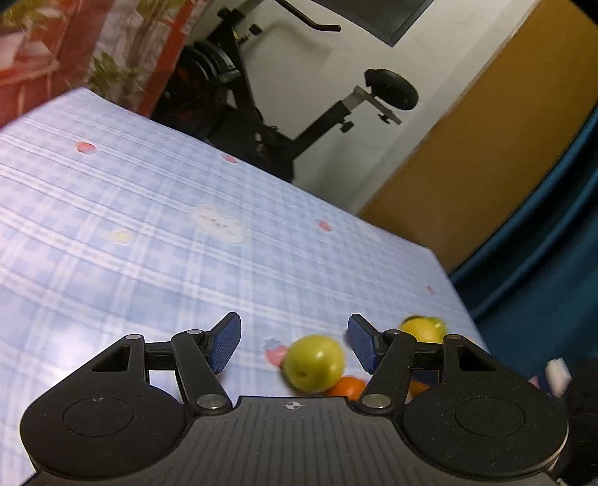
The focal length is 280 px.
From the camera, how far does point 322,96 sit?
3.506ft

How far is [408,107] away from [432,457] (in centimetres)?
95.1

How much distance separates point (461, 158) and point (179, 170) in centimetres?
59.2

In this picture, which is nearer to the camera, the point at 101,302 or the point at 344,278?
the point at 101,302

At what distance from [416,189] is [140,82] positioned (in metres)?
0.884

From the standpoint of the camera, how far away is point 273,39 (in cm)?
94.3

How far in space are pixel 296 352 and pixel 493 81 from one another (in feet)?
2.251

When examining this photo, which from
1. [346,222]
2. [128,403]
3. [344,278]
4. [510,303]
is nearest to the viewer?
[128,403]

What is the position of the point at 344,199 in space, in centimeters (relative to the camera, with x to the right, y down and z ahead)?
(20.9, -25.1, 132.7)

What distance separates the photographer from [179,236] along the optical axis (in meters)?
0.229

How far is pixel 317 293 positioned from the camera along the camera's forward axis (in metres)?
0.277

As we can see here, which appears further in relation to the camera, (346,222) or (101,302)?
(346,222)

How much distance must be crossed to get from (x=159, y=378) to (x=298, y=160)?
1213mm

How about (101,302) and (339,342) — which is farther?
(339,342)

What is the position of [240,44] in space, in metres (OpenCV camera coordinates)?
(-0.222, -0.764, 0.820)

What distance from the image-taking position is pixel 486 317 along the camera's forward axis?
0.609m

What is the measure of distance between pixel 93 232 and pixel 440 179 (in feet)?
2.189

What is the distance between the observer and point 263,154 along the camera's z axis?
0.962m

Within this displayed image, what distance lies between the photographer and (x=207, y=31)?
77.6 cm

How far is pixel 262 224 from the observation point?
31.1cm

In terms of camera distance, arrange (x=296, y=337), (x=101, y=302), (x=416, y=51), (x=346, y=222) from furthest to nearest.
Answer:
(x=416, y=51)
(x=346, y=222)
(x=296, y=337)
(x=101, y=302)

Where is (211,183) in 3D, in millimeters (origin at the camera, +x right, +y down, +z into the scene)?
(-103, -79, 311)

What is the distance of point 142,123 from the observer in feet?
1.015
